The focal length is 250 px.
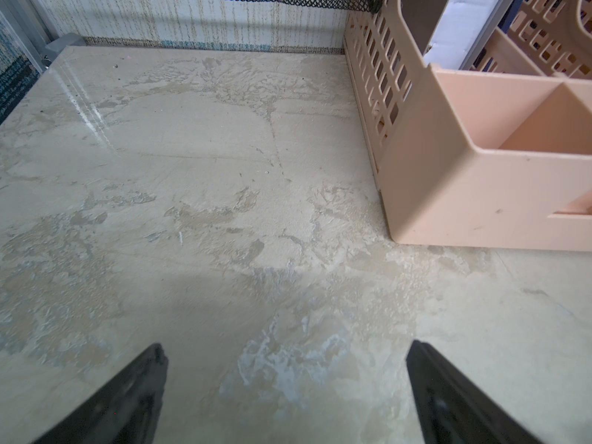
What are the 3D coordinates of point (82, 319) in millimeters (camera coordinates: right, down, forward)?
(-130, 56, 151)

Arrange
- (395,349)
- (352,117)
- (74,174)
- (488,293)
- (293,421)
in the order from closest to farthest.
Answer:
(293,421) < (395,349) < (488,293) < (74,174) < (352,117)

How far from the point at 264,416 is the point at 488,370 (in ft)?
0.44

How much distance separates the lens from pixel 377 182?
0.22m

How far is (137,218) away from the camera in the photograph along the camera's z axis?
189 millimetres

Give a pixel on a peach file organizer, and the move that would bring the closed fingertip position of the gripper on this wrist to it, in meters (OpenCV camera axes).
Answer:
(466,184), offset (0.093, -0.067, 0.038)

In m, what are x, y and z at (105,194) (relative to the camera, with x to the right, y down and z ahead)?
(-0.155, -0.021, 0.199)

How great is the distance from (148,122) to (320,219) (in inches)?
7.78

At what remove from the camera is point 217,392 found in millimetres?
137

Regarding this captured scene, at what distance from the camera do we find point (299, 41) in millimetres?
342

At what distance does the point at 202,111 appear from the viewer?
0.26 m

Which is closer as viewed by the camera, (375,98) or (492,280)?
(492,280)

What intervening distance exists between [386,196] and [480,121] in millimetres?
76

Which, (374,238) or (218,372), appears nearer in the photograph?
(218,372)

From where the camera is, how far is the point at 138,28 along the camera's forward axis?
12.60 inches

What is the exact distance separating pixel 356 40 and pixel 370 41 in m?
0.05

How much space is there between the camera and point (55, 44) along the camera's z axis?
0.31 m

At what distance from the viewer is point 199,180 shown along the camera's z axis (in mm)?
212
